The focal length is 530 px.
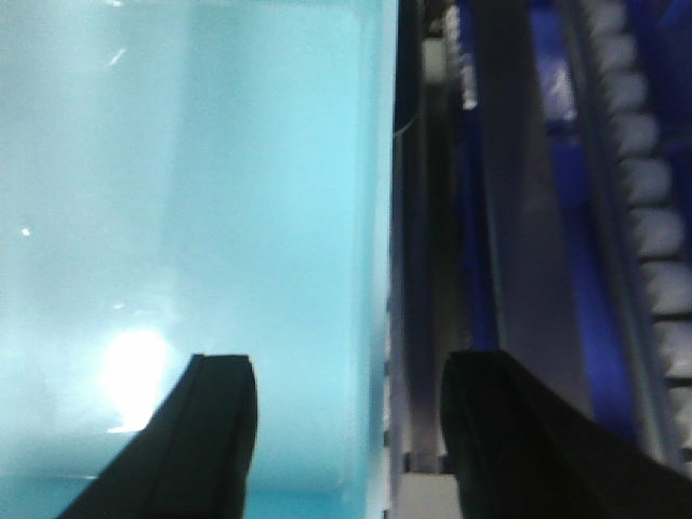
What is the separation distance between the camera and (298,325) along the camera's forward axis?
0.780 ft

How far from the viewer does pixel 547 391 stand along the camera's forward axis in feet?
0.299

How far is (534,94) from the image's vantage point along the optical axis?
0.345 m

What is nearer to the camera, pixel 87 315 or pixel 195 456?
pixel 195 456

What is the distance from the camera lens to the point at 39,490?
8.88 inches

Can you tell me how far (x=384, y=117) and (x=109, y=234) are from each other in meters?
0.134

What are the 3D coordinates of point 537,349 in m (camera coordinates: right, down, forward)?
(0.097, 0.054, 0.273)

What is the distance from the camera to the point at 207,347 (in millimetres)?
229

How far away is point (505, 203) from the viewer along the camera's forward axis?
1.007 feet

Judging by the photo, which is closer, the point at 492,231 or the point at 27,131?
the point at 27,131

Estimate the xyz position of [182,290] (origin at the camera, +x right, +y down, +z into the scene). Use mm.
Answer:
(-71, 21, 236)

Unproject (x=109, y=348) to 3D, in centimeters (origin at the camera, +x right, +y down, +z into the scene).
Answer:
(-10.0, 4.5, 23.0)

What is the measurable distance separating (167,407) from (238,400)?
1.2cm

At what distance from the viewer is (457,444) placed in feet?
0.313

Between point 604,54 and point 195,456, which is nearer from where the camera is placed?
point 195,456

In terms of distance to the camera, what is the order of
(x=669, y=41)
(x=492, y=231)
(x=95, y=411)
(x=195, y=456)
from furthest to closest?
1. (x=669, y=41)
2. (x=492, y=231)
3. (x=95, y=411)
4. (x=195, y=456)

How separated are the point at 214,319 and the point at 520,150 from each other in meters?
0.206

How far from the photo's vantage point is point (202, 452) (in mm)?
79

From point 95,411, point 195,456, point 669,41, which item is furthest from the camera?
point 669,41

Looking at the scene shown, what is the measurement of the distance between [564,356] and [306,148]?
0.543ft

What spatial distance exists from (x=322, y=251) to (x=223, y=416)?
15.7 centimetres

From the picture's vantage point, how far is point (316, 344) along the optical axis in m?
0.238

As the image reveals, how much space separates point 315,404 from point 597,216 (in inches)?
8.44
